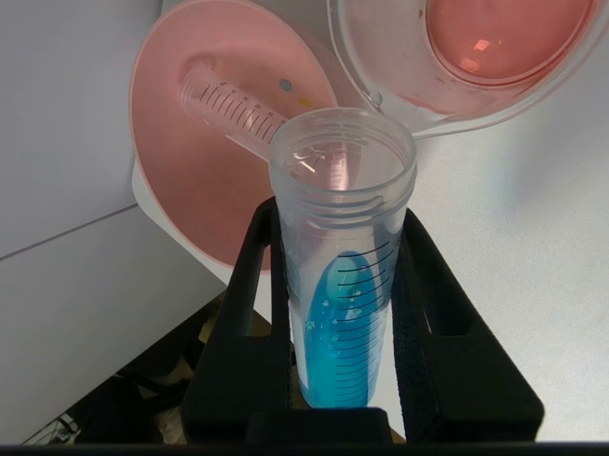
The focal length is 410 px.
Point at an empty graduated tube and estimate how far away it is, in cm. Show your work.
Pixel: (231, 114)
Edge pixels: (218, 130), (243, 91)
Size in pixels = sqrt((243 - 218)^2 + (130 - 91)^2) = 46 px
True size: about 2.7 cm
Depth = focal length * true size / size in pixels = 410 * 2.7 / 46 = 24.1 cm
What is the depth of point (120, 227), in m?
0.441
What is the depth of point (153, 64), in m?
0.240
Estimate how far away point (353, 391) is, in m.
0.134
